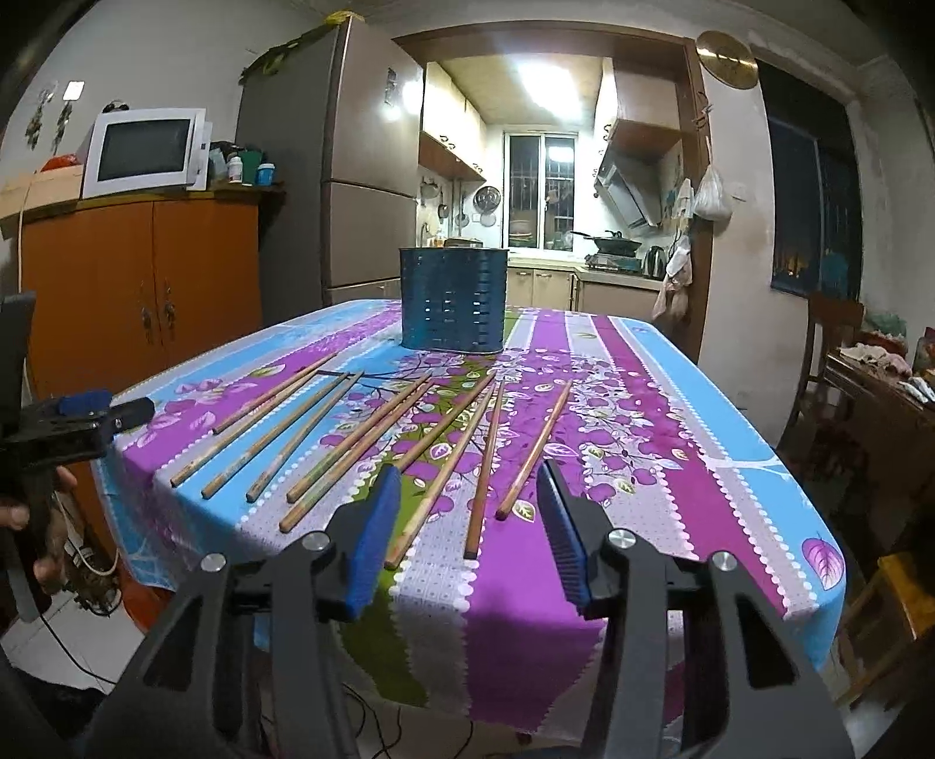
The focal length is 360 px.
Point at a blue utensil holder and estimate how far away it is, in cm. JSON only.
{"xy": [453, 288], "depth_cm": 44.8}
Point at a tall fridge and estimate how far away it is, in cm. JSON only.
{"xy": [332, 106], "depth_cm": 81.7}
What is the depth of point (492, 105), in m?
2.543
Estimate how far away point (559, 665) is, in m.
0.125
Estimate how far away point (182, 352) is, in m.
0.756
